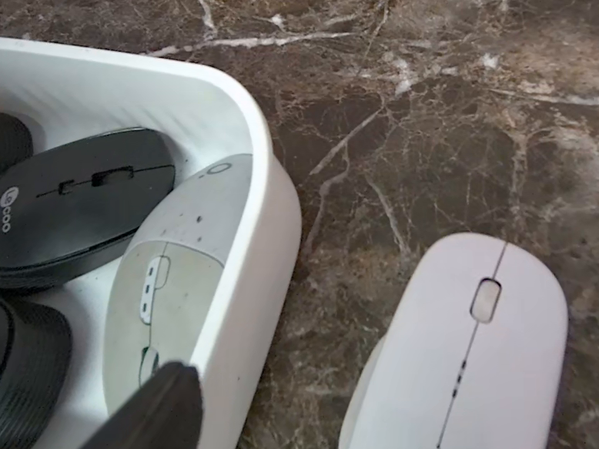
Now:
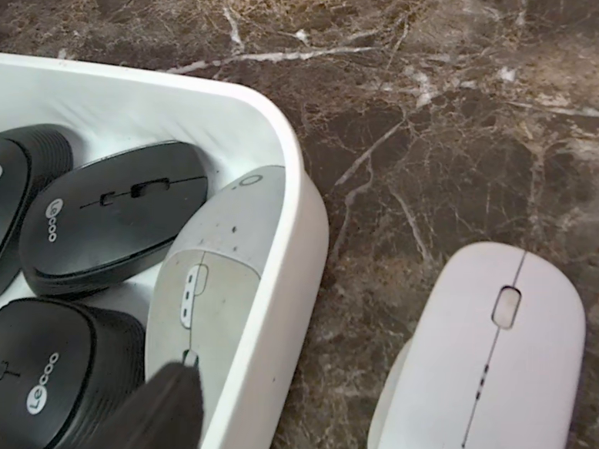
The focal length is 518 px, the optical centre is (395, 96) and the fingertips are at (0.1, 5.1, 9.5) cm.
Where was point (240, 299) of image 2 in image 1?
[202, 292]
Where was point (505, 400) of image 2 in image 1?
[483, 398]
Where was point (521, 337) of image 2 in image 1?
[501, 332]
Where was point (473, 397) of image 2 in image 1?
[449, 394]
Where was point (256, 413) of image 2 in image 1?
[220, 414]
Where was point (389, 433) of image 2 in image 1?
[361, 433]
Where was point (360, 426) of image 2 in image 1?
[331, 426]
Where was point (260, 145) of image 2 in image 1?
[230, 132]
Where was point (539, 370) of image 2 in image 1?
[519, 366]
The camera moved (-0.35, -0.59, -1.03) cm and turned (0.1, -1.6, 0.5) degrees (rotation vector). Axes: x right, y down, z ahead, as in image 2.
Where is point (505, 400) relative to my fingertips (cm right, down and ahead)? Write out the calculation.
Match in image 1: (483, 398)
Lens distortion: small
Without the rotation = (483, 398) rotated by (-0.1, 1.6, -0.5) degrees = (501, 400)
Parallax in x = 501 - 505 = -4 px, too small to triangulate
Depth ~ 16.9 cm
Right of the camera ~ 3.6 cm
Down from the camera ~ 9.3 cm
From the fingertips = (right, down, depth) - fingertips = (3.6, 9.3, 16.9) - (0.1, 5.1, 9.5) = (3.5, 4.2, 7.4) cm
Is that point where the fingertips would close? no
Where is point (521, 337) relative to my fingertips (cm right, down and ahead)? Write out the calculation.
Match in image 1: (501, 332)
Lens distortion: small
Without the rotation = (501, 332) rotated by (-0.1, 1.6, -0.5) degrees = (518, 334)
Parallax in x = 518 - 521 = -3 px, too small to triangulate
Depth ~ 18.0 cm
Right of the camera ~ 4.4 cm
Down from the camera ~ 7.8 cm
From the fingertips = (right, down, depth) - fingertips = (4.4, 7.8, 18.0) - (0.1, 5.1, 9.5) = (4.3, 2.7, 8.5) cm
Is that point where the fingertips would close? no
